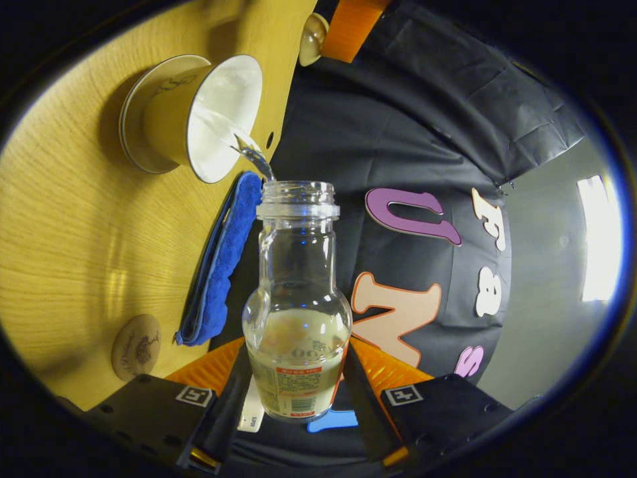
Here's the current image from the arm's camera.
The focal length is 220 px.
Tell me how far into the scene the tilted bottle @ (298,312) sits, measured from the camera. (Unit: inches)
3.8
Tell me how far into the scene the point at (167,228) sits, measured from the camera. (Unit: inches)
7.5
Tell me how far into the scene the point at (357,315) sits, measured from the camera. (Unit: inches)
21.7
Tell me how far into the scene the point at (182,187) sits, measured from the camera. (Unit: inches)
7.8
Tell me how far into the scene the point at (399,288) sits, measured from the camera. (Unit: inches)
23.8
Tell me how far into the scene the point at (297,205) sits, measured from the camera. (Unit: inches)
3.7
